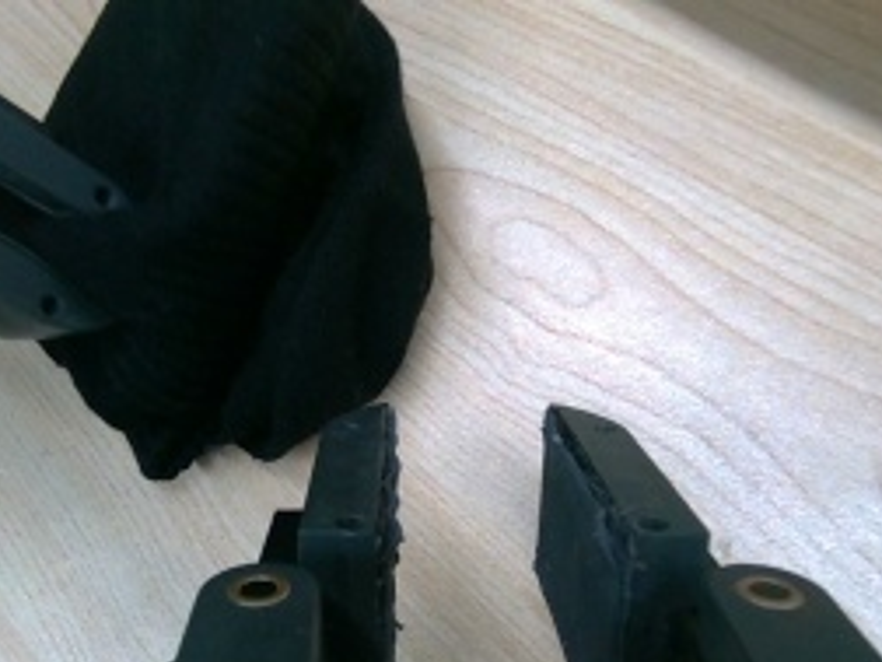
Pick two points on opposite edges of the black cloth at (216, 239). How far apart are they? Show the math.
Real span ~ 6.4 cm
Edge pixels: (29, 239), (428, 239)
Apparent span = 428 - 29 = 399 px
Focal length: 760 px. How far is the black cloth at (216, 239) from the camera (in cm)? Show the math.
Depth = focal length * real span / apparent span = 760 * 6.4 / 399 = 12.2 cm
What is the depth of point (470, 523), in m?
0.133
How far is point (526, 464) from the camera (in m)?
0.132
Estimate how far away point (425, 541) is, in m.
0.134
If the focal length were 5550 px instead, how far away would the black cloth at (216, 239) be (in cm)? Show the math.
Depth = focal length * real span / apparent span = 5550 * 6.4 / 399 = 89.0 cm
